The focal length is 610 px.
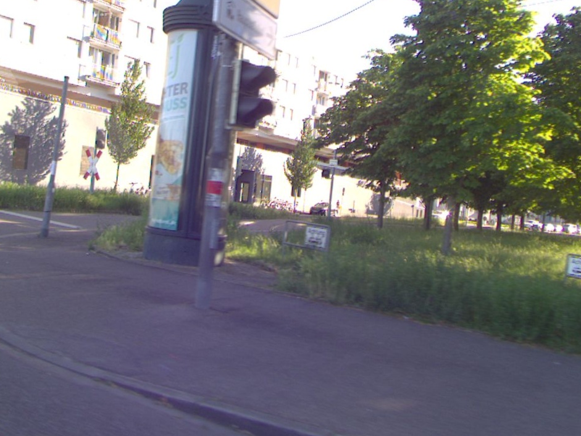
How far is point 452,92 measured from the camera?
16718 mm

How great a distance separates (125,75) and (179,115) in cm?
3253

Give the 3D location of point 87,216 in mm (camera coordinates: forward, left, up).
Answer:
(22215, 7585, 60)

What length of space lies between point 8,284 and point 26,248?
388 cm

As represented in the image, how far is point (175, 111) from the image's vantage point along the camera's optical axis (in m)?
10.5

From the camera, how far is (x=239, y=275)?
35.8 feet

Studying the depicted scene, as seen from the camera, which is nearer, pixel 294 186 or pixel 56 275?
pixel 56 275

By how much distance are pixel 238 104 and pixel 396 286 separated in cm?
329

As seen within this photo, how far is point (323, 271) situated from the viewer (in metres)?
8.93

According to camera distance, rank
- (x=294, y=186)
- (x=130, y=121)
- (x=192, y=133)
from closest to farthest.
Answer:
1. (x=192, y=133)
2. (x=130, y=121)
3. (x=294, y=186)

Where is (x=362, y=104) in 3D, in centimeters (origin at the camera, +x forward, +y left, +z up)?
(2782, -318, 494)

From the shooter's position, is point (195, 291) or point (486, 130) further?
point (486, 130)

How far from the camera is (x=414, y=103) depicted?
19508mm

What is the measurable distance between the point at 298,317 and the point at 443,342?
1.73 metres

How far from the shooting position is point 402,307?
8.25 metres

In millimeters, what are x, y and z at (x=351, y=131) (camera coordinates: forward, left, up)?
(28753, -2791, 3903)

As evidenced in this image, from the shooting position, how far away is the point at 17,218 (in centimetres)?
1776

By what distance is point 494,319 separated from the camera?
7823 mm

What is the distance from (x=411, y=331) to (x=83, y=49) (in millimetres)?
41726

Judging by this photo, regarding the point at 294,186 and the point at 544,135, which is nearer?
the point at 544,135

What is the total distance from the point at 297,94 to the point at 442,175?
173ft

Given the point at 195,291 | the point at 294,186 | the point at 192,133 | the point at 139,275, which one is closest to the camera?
the point at 195,291

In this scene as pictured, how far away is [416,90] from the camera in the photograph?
17325mm
